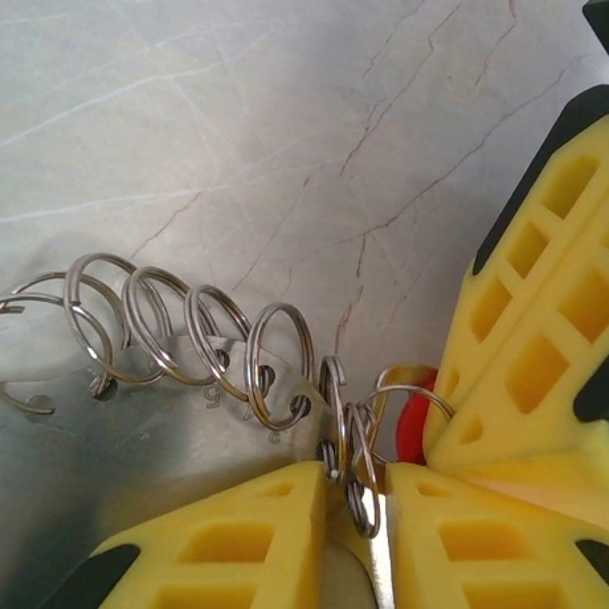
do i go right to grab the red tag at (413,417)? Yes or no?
yes

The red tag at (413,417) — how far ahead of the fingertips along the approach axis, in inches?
0.3 inches

